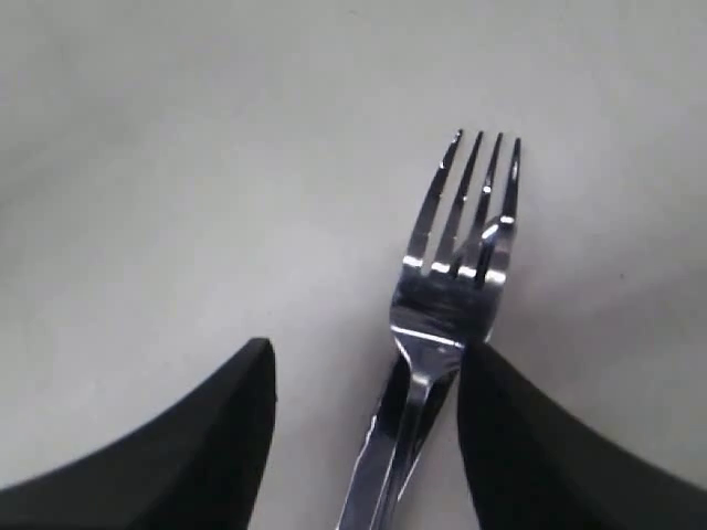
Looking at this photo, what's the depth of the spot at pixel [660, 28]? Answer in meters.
0.150 meters

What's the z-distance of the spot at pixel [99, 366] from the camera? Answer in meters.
0.175 meters

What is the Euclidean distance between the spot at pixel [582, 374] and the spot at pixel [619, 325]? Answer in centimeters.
1.7 centimeters

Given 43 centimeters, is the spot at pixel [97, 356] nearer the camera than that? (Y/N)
Y

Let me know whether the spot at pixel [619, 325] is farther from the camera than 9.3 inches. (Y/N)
N

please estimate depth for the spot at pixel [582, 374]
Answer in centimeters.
14.9 centimeters

